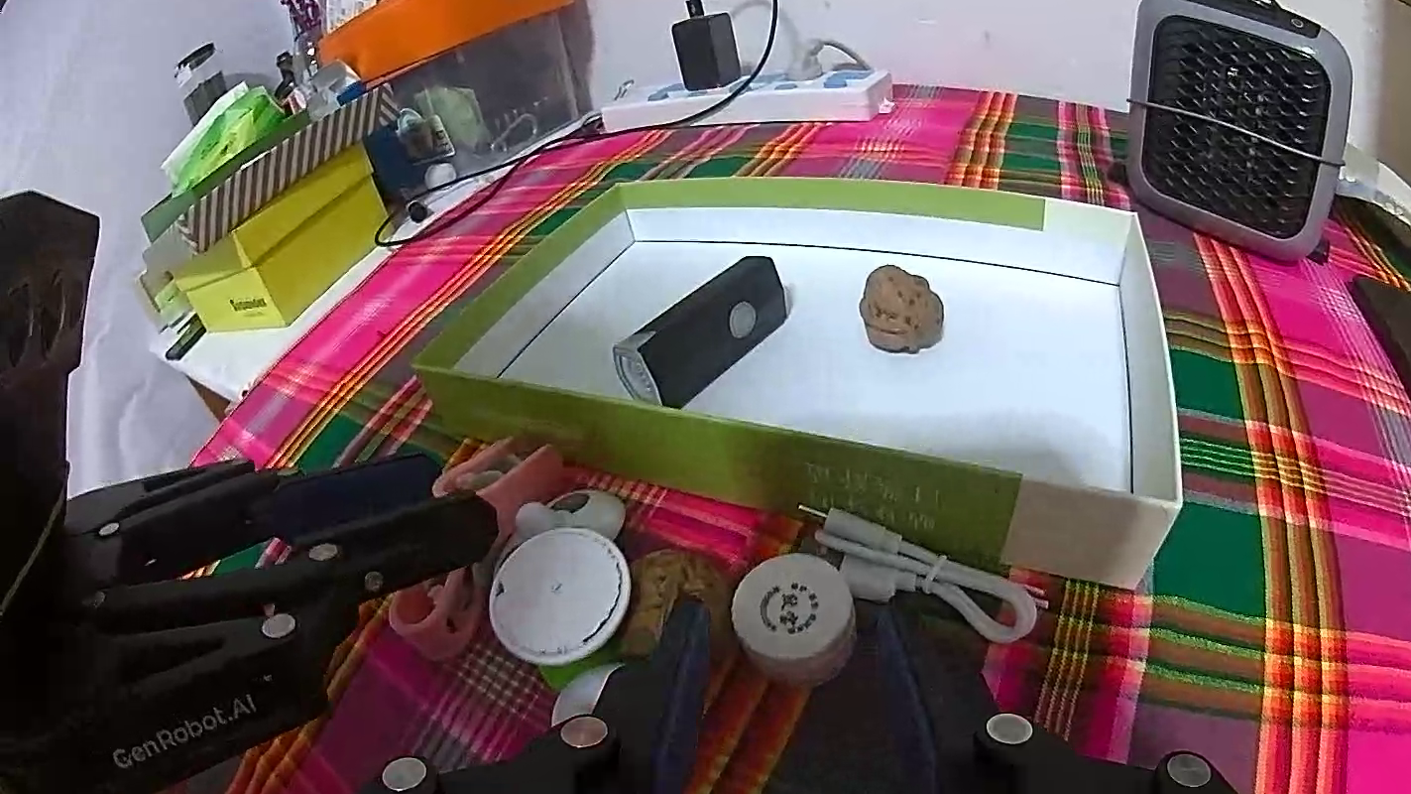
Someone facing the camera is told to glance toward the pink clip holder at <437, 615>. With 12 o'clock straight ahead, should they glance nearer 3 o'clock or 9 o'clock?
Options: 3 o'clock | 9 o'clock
3 o'clock
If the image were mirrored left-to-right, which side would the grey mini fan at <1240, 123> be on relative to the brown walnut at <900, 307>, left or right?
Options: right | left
left
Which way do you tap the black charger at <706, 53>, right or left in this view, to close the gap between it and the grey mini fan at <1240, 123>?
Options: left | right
right
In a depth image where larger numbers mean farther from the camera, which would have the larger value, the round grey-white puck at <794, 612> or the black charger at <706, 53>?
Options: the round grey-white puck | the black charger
the black charger
